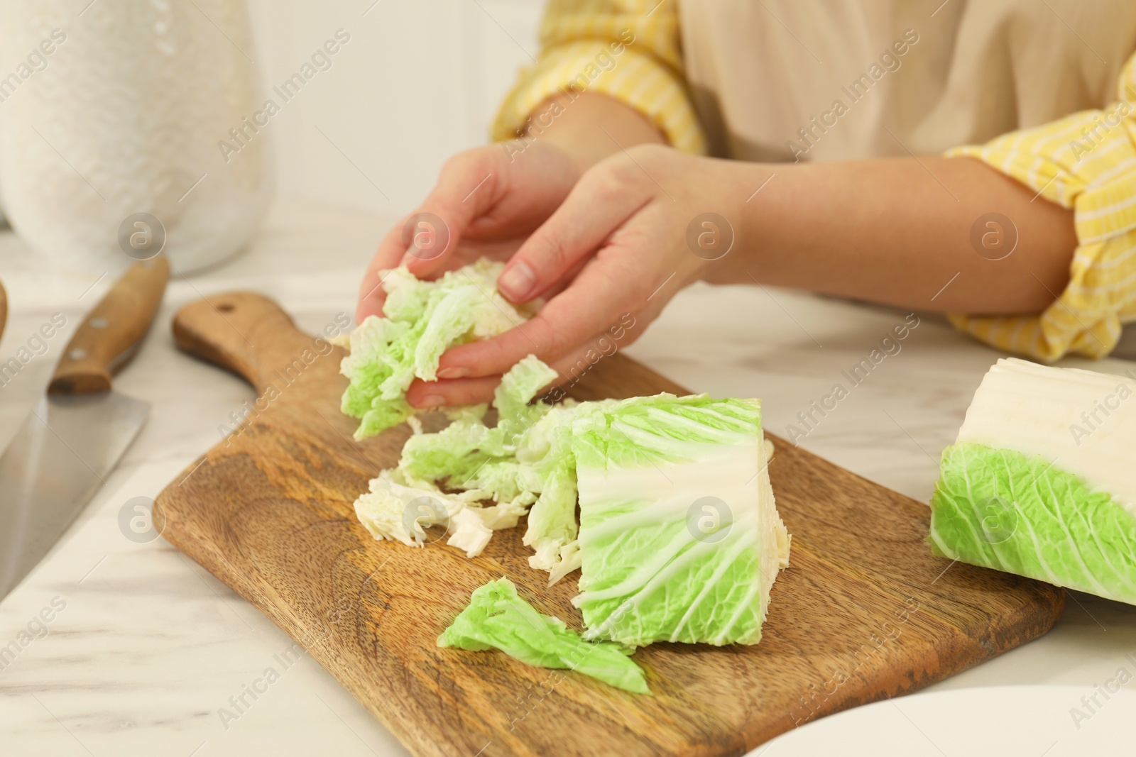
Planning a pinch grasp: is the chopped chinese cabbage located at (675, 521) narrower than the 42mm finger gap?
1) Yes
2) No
2
